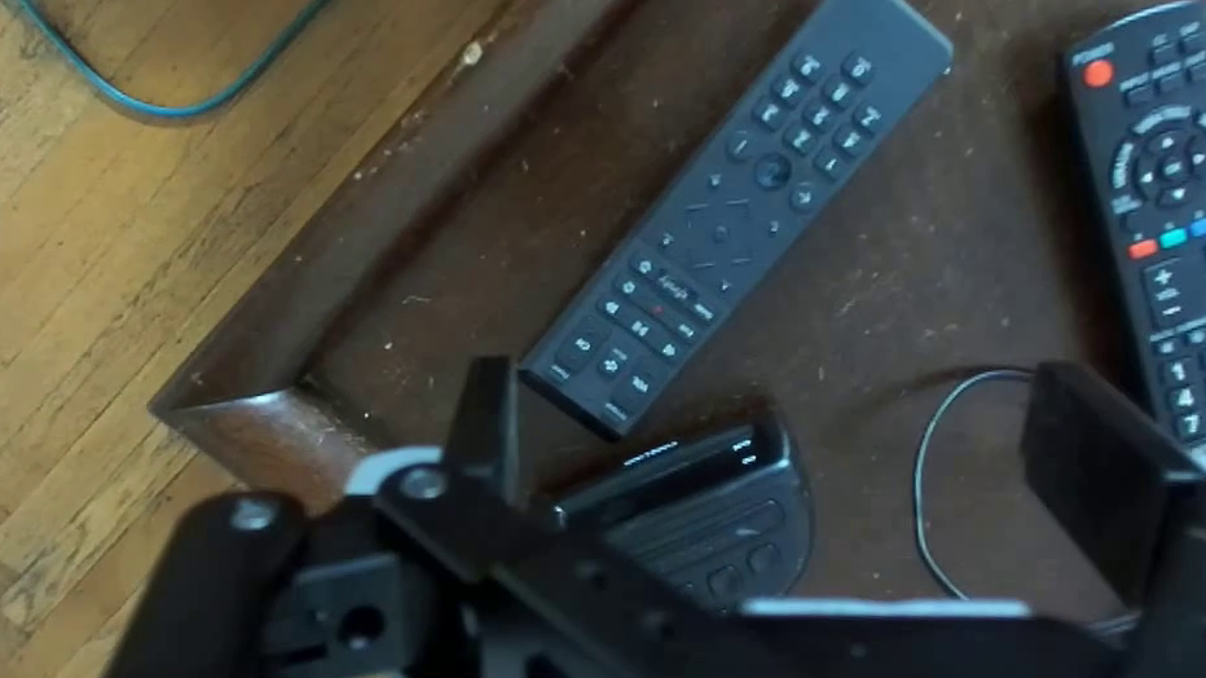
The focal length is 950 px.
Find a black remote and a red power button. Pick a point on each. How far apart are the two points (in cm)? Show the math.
Black remote: at (859, 64), depth ~ 30.4 cm
Red power button: at (1101, 70), depth ~ 30.9 cm
Gap in the image plane ~ 8.0 cm
Depth gap = 30.9 - 30.4 = 0.5 cm
Total distance = sqrt(gap in the image plane**2 + depth gap**2) = sqrt(8.0**2 + 0.5**2) = 8.0 cm
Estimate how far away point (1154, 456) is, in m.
0.126
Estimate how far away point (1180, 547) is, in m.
0.096
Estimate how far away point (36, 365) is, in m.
1.028
